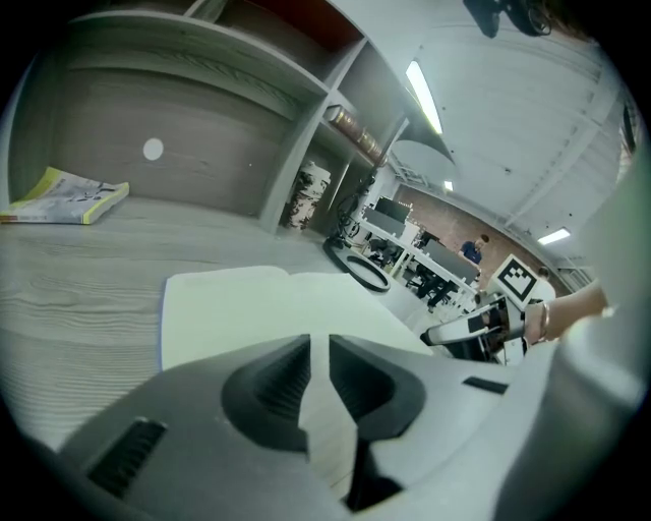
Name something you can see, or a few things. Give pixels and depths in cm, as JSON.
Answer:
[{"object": "page", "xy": [253, 304], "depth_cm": 14.7}]

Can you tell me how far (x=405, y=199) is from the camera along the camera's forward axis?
4.928 metres

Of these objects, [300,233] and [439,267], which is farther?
[439,267]

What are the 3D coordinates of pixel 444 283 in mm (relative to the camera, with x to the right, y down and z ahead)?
(2029, 400, 2190)

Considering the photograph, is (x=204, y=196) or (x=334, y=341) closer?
(x=334, y=341)

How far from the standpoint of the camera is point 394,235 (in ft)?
7.684

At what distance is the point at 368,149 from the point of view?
0.335 metres

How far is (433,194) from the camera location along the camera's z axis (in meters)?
4.088

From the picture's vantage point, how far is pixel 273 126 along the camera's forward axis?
0.305 m

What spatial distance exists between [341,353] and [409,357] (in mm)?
41

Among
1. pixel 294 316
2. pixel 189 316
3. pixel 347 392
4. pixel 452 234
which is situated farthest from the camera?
pixel 452 234

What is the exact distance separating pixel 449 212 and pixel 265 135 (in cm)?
561.7

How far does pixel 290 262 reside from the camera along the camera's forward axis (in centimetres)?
26.7

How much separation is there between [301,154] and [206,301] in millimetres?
306

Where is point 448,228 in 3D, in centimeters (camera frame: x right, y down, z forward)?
(390.3, -98.6, 400.2)

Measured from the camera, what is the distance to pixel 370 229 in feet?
8.329

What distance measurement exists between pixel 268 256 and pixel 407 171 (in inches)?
207.96

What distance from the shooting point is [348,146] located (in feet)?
1.077
